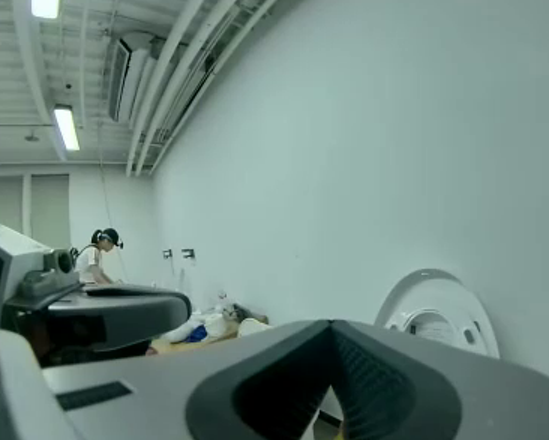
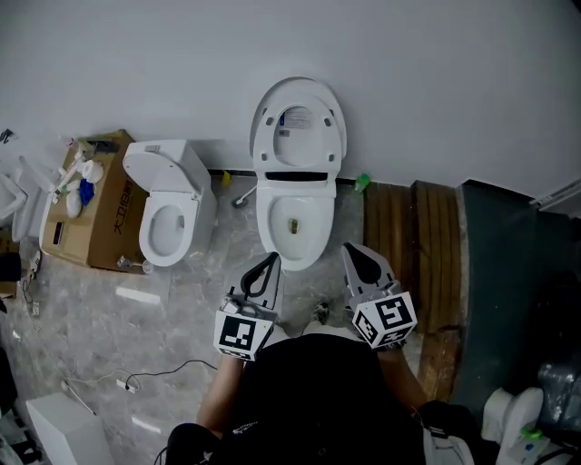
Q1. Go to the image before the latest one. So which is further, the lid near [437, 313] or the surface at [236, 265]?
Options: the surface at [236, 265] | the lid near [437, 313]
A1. the surface at [236, 265]

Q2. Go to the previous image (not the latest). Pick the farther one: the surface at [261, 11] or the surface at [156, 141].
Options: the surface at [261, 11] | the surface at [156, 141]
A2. the surface at [156, 141]

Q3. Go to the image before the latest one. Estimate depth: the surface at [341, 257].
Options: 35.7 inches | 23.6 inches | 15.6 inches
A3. 35.7 inches

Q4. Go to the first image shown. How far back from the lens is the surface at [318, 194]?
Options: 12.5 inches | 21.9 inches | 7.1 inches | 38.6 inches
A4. 38.6 inches

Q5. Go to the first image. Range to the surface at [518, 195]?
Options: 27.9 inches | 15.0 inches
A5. 15.0 inches

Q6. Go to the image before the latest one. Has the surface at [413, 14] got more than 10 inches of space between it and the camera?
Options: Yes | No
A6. Yes

